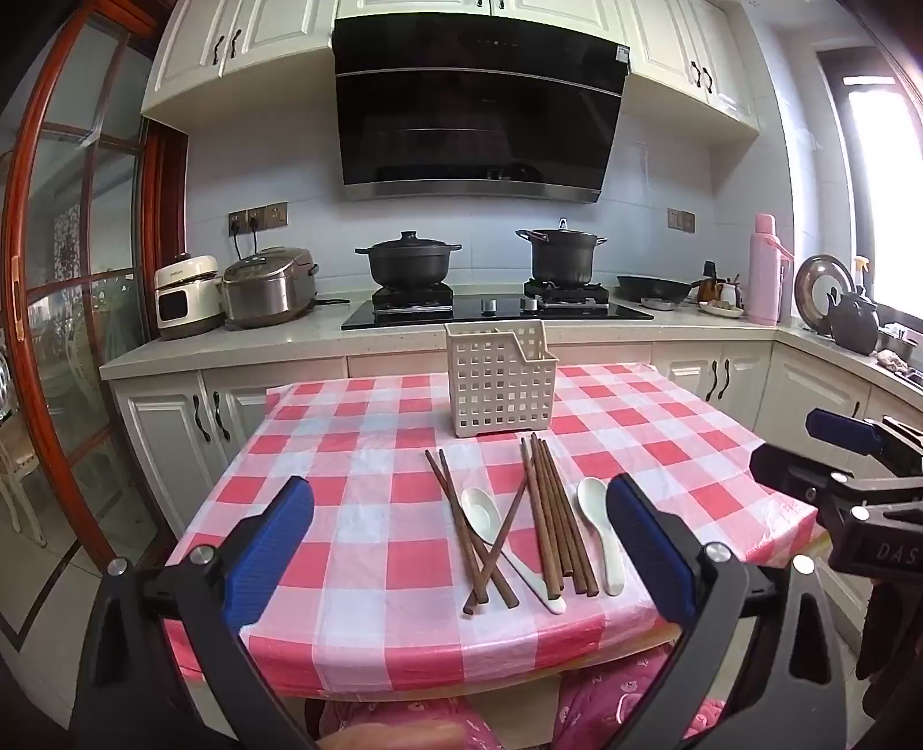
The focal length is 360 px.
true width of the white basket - 14 centimetres
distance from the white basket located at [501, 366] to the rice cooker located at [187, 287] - 95 centimetres
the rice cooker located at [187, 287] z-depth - 80 centimetres
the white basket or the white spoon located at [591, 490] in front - The white spoon
